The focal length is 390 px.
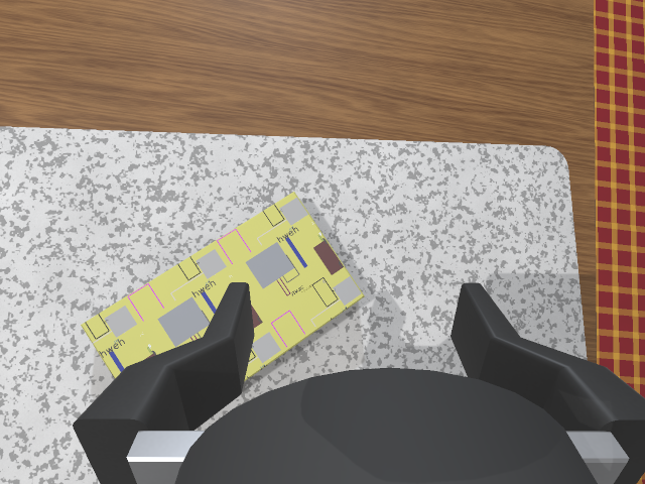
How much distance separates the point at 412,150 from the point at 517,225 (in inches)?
3.38

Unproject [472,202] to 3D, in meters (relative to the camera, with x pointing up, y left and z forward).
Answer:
(0.026, -0.099, 0.256)

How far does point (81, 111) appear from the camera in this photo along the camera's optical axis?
0.776ft

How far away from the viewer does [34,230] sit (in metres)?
0.22

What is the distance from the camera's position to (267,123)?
25.0 centimetres

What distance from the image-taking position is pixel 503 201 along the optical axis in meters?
0.26

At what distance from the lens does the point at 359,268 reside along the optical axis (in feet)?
0.79

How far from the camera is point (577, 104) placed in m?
0.28

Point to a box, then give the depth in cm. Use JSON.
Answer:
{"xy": [195, 288], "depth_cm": 20.9}

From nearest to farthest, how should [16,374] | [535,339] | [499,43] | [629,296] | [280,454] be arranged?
[280,454]
[16,374]
[535,339]
[499,43]
[629,296]

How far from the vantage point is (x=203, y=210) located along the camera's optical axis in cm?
23.5

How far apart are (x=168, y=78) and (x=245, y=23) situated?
63 millimetres

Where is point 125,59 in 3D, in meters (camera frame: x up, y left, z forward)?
(0.115, 0.124, 0.244)

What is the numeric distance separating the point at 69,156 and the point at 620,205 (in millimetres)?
1290

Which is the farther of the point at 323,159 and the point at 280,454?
the point at 323,159

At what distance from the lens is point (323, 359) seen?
232 mm

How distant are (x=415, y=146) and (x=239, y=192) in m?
0.12

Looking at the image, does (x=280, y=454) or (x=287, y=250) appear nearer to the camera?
(x=280, y=454)
